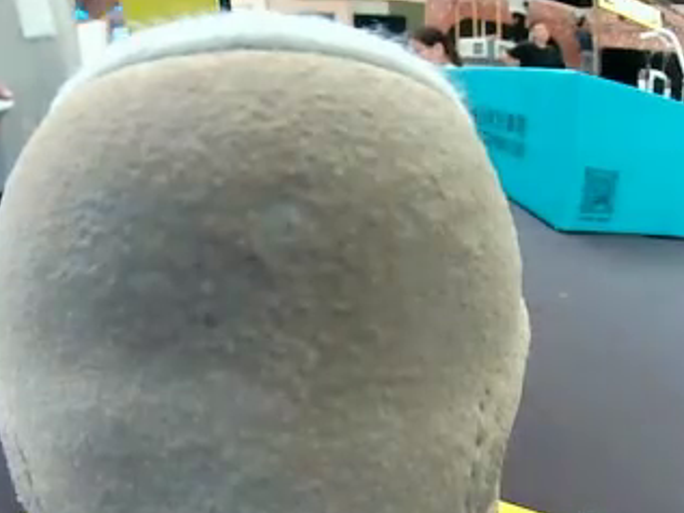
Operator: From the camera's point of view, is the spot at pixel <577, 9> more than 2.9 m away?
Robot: yes
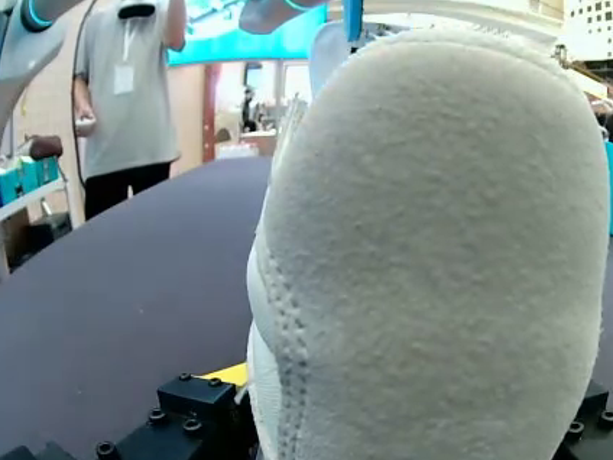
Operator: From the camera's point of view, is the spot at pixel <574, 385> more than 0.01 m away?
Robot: yes
